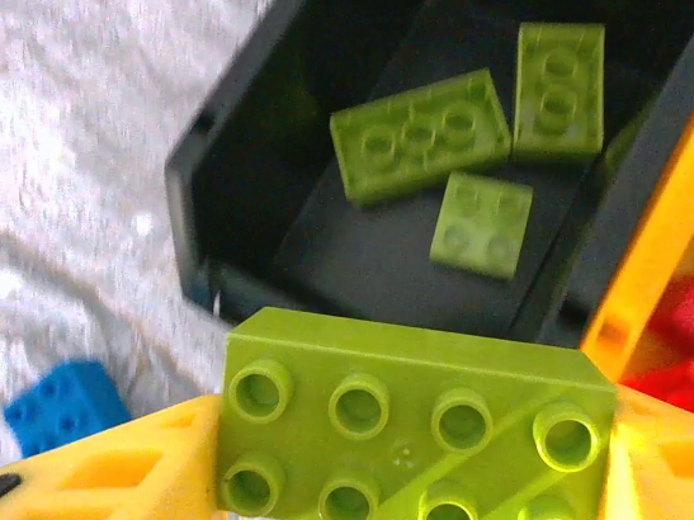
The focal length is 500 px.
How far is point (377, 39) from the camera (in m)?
0.20
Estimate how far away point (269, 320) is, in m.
0.09
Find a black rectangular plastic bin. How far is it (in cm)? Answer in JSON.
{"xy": [390, 9], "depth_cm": 19.6}
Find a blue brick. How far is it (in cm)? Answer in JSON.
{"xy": [74, 402], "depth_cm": 19.0}
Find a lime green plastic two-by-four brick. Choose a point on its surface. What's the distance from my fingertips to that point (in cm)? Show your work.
Where the fingertips would meet: pixel (401, 418), depth: about 9.3 cm
Lime green plastic two-by-four brick: pixel (373, 428), depth: about 7.4 cm
Forward = object depth - fingertip depth = 7.4 - 9.3 = -1.9 cm
Right of the fingertips: about -0.4 cm
Down from the fingertips: about -0.6 cm
Total distance = sqrt(forward^2 + right^2 + down^2) = sqrt((-1.9)^2 + (-0.4)^2 + (-0.6)^2) = 2.0 cm
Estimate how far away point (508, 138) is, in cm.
18.3
